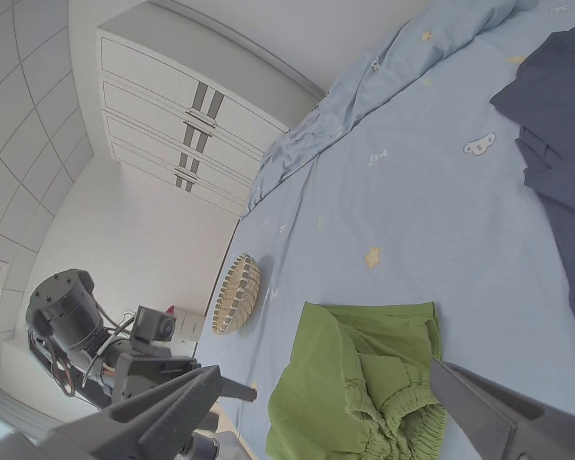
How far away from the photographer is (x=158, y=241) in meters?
2.963

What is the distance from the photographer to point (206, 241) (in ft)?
9.692

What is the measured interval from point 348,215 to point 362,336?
265mm

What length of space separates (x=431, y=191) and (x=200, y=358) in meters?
1.224

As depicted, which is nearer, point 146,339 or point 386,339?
point 146,339

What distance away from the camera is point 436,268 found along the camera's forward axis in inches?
9.15

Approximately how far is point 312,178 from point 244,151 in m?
1.183

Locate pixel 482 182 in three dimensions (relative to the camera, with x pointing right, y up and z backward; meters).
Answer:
(0.242, 0.068, -0.220)

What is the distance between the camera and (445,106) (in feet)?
1.094

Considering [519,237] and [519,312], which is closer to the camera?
[519,312]

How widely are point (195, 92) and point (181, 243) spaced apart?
82.37 inches

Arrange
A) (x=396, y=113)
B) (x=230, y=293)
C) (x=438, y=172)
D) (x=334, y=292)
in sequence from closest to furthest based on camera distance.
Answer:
1. (x=438, y=172)
2. (x=334, y=292)
3. (x=396, y=113)
4. (x=230, y=293)

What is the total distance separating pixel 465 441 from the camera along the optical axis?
0.107 m

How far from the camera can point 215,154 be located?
1854 mm

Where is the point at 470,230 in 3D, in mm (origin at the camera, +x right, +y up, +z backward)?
(213, 5, -212)

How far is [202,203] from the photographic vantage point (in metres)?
2.656

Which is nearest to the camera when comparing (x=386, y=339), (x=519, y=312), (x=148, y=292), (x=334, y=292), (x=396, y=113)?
(x=519, y=312)

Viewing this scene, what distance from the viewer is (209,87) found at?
1.286 meters

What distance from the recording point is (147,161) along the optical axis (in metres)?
2.173

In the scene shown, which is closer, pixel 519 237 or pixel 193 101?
pixel 519 237

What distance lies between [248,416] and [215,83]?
1.607 m

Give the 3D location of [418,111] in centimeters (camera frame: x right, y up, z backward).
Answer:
(26.6, 25.9, -40.1)

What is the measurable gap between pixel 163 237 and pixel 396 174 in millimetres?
3193
